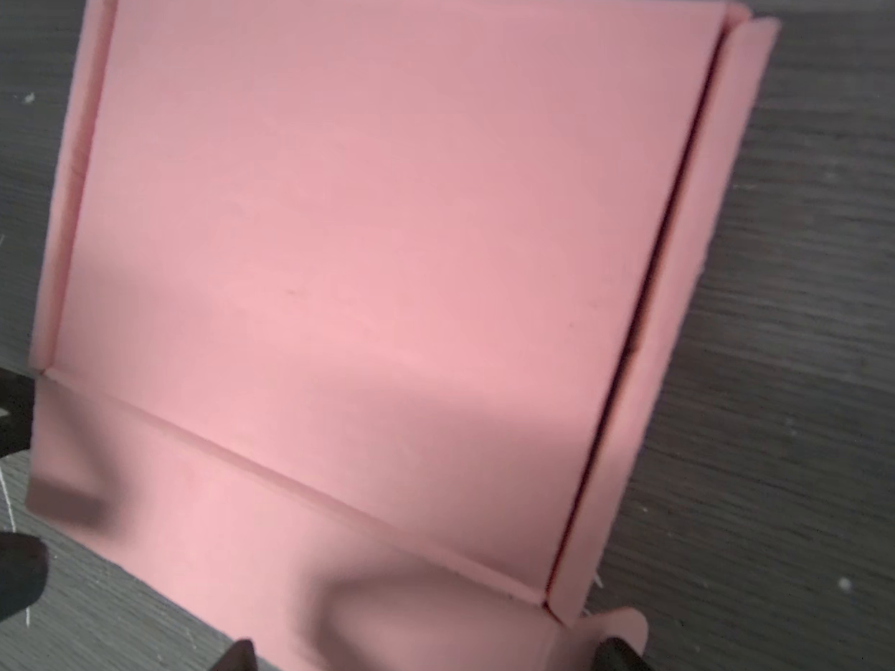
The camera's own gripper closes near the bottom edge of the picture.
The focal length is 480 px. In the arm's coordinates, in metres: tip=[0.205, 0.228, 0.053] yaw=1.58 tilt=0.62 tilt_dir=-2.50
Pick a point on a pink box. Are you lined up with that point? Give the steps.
Pink box: pixel (391, 191)
Spot straight below the gripper: (427, 659)
Offset right in the image ≈ -0.005 m
Offset up in the image ≈ 0.087 m
Image right, in the arm's axes = (cos(yaw), sin(yaw)) = (cos(1.58), sin(1.58)) = (-0.009, 1.000)
Image up, in the arm's axes = (-sin(yaw), cos(yaw)) = (-1.000, -0.009)
Move = offset right * image right + offset up * image up = -0.005 * (-0.009, 1.000) + 0.087 * (-1.000, -0.009) = (-0.087, -0.006) m
Target = tip + move = (0.205, 0.228) + (-0.087, -0.006) = (0.118, 0.222) m
Length of the move = sqrt((-0.087)^2 + (-0.006)^2) = 0.087 m
Lined up (within 0.02 m)? 0.087 >= 0.02, so no
